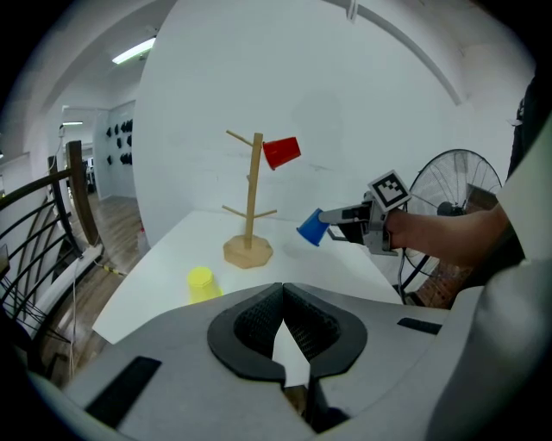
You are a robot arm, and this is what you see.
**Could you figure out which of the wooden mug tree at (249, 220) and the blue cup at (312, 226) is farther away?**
the wooden mug tree

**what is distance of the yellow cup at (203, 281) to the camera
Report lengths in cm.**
20.6 centimetres

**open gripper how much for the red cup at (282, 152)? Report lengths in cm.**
5.3 centimetres

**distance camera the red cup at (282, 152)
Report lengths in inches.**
10.6 inches

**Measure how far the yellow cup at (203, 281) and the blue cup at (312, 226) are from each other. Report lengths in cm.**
25.2 centimetres

